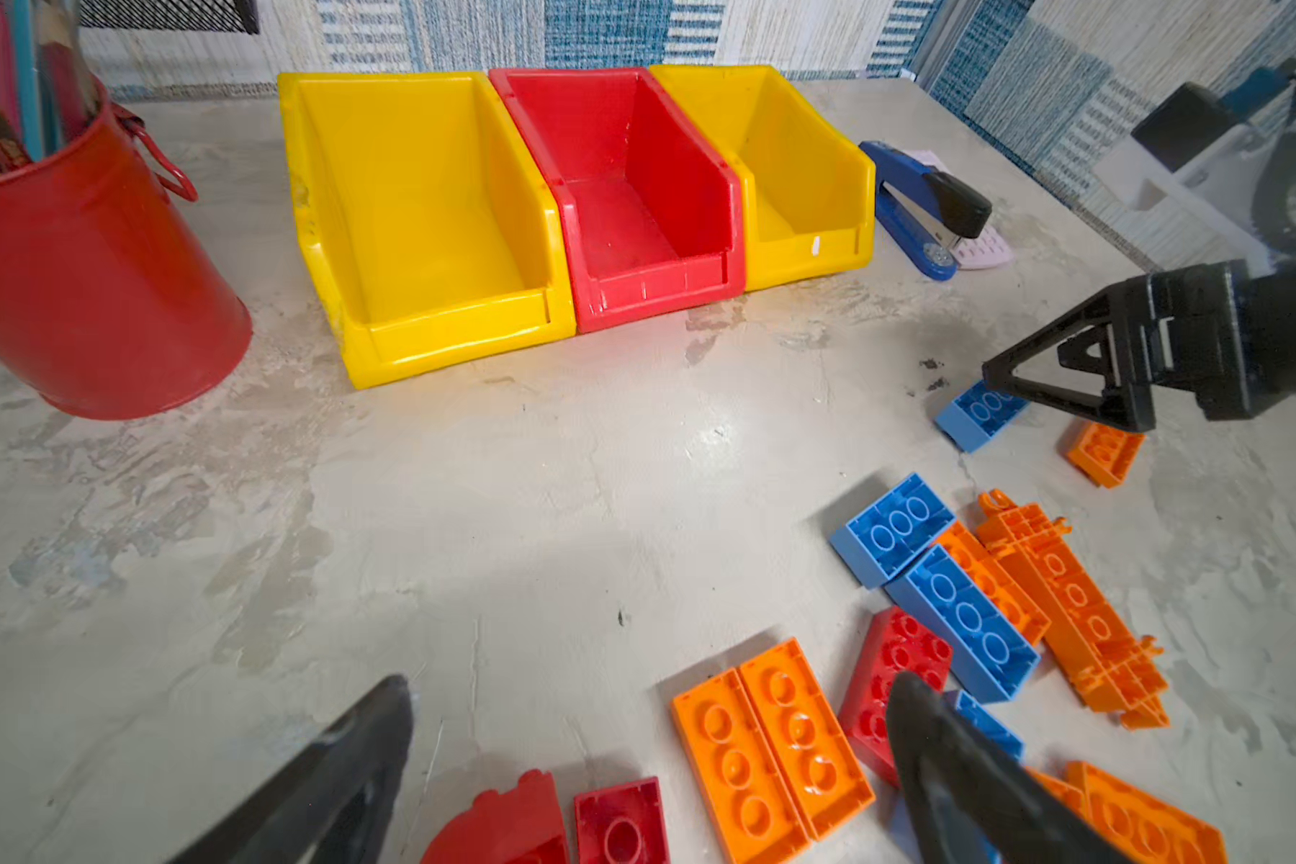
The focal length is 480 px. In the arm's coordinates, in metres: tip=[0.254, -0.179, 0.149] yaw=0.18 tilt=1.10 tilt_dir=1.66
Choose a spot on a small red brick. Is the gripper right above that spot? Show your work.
Small red brick: pixel (621, 823)
Going straight down, the gripper lands at: (587, 748)
Gap right in the image ≈ 0.013 m
Gap up in the image ≈ -0.023 m
Image right, in the arm's axes = (cos(yaw), sin(yaw)) = (cos(0.18), sin(0.18)) = (0.984, 0.179)
Image up, in the arm's axes = (-sin(yaw), cos(yaw)) = (-0.179, 0.984)
Move = gap right × image right + gap up × image up = 0.013 × (0.984, 0.179) + (-0.023) × (-0.179, 0.984) = (0.017, -0.020) m
New position = tip + move = (0.254, -0.179) + (0.017, -0.020) = (0.271, -0.199) m
Distance to move = √(0.017² + (-0.020)²) = 0.026 m
Lined up (within 0.02 m)? 0.026 ≥ 0.02, so no
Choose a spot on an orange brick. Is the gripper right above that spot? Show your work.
Orange brick: pixel (1104, 452)
Going straight down, the gripper lands at: (587, 748)
Gap right in the image ≈ 0.348 m
Gap up in the image ≈ 0.161 m
Image right, in the arm's axes = (cos(yaw), sin(yaw)) = (cos(0.18), sin(0.18)) = (0.984, 0.179)
Image up, in the arm's axes = (-sin(yaw), cos(yaw)) = (-0.179, 0.984)
Move = gap right × image right + gap up × image up = 0.348 × (0.984, 0.179) + 0.161 × (-0.179, 0.984) = (0.314, 0.221) m
New position = tip + move = (0.254, -0.179) + (0.314, 0.221) = (0.568, 0.042) m
Distance to move = √(0.314² + 0.221²) = 0.384 m
Lined up (within 0.02 m)? 0.384 ≥ 0.02, so no
